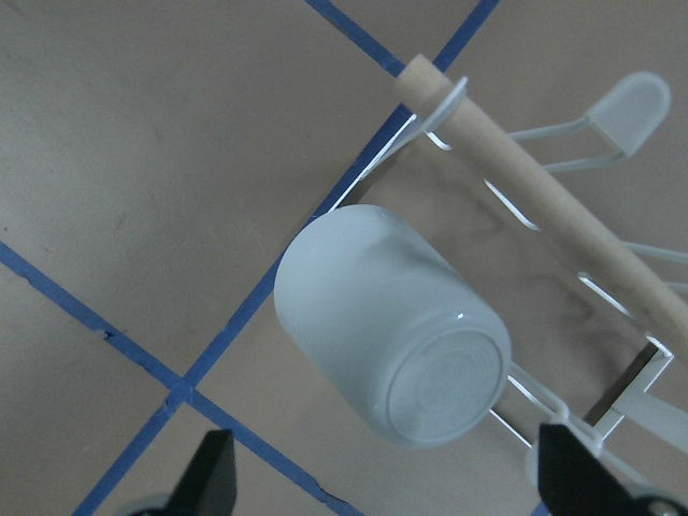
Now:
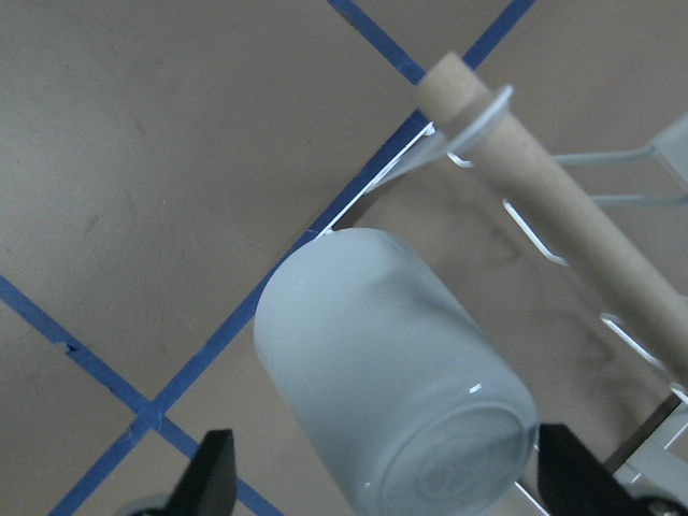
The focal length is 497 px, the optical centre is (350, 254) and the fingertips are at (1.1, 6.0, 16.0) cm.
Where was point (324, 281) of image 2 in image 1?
[332, 248]
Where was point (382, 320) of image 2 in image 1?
[380, 273]
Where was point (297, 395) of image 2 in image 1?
[315, 341]
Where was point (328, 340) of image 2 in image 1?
[338, 293]
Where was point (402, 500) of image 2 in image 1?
[405, 411]
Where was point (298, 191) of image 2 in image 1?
[301, 182]
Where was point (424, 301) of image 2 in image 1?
[413, 256]
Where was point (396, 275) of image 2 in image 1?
[390, 238]
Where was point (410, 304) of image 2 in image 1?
[402, 259]
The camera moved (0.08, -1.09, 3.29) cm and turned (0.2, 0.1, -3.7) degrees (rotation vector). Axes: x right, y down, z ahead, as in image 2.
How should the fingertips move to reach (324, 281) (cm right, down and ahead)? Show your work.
Same point in image 1: (332, 248)
Lens distortion: small
Without the rotation = (332, 248) rotated by (-0.2, -0.1, 3.7) degrees = (332, 249)
Parallax in y = 249 − 281 = -32 px
Pixels from centre = 249 − 254 = -5 px
Depth = (focal length × move down − pixels from centre × move ahead) ÷ parallax = (497 × (-1.09) − (-5) × 3.29) ÷ (-32) = (-541.73 − (-16.45)) ÷ (-32) = -525.28 ÷ (-32) = 16.4 cm
Right of the camera = (x − centre x) × depth ÷ focal length = (324 − 350) × 16.4 ÷ 497 = -0.9 cm
Down from the camera = (y − centre y) × depth ÷ focal length = (281 − 254) × 16.4 ÷ 497 = 0.9 cm
Offset = (right, down, depth) − fingertips = (-0.9, 0.9, 16.4) − (1.1, 6.0, 16.0) = (-2.0, -5.1, 0.4) cm
Is that point where the fingertips would close? no
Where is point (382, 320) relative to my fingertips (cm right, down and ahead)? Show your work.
Same point in image 1: (380, 273)
Lens distortion: small
Without the rotation = (380, 273) rotated by (-0.2, -0.1, 3.7) degrees = (378, 277)
Parallax in y = 277 − 320 = -43 px
Pixels from centre = 277 − 254 = 23 px
Depth = (focal length × move down − pixels from centre × move ahead) ÷ parallax = (497 × (-1.09) − 23 × 3.29) ÷ (-43) = (-541.73 − 75.67) ÷ (-43) = -617.4 ÷ (-43) = 14.4 cm
Right of the camera = (x − centre x) × depth ÷ focal length = (382 − 350) × 14.4 ÷ 497 = 0.9 cm
Down from the camera = (y − centre y) × depth ÷ focal length = (320 − 254) × 14.4 ÷ 497 = 1.9 cm
Offset = (right, down, depth) − fingertips = (0.9, 1.9, 14.4) − (1.1, 6.0, 16.0) = (-0.2, -4.1, -1.6) cm
Is that point where the fingertips would close? no
